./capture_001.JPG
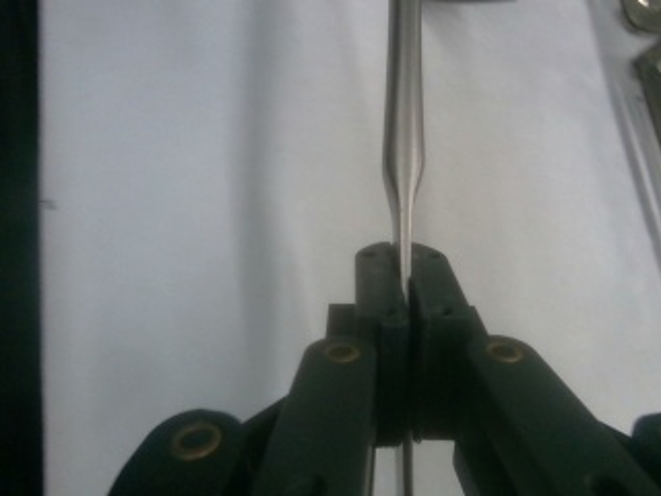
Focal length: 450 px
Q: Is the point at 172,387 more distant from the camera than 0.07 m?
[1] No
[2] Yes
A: 2
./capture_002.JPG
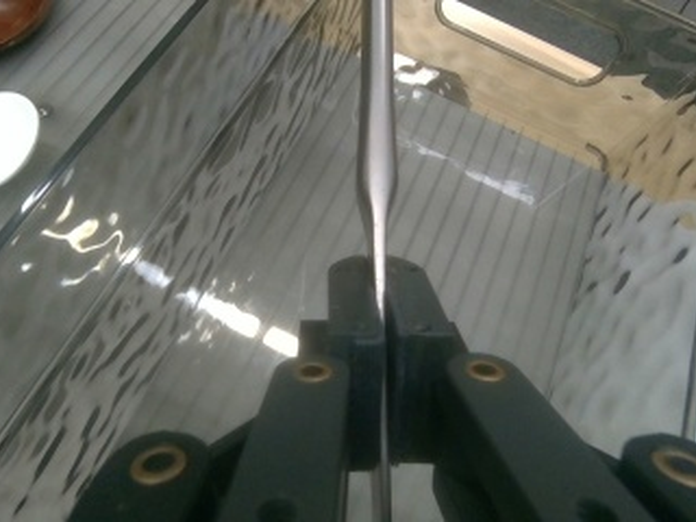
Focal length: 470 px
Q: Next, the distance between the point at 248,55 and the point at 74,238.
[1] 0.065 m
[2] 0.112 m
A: 2
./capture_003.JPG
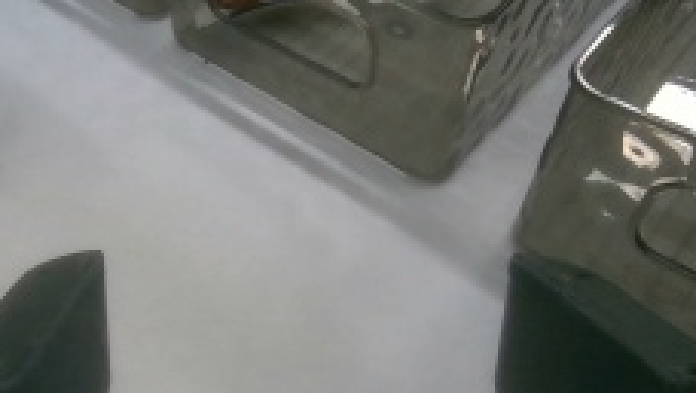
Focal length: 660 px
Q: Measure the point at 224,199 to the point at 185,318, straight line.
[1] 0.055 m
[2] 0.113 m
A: 1
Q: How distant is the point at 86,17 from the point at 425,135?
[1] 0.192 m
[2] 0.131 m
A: 1
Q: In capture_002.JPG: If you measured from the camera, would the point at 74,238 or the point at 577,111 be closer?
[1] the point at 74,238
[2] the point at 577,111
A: 1
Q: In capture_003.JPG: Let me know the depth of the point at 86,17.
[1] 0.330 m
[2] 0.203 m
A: 1
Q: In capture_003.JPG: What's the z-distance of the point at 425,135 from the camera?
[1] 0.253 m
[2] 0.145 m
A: 1
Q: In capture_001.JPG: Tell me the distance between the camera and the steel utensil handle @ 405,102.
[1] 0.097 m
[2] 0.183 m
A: 1
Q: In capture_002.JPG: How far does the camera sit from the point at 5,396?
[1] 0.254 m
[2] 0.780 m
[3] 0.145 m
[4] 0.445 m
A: 3
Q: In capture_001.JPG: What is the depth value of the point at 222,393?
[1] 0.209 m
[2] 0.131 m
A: 2
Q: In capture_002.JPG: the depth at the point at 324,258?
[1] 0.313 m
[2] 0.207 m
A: 2
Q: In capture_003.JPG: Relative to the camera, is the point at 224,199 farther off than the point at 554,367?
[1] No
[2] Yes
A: 2
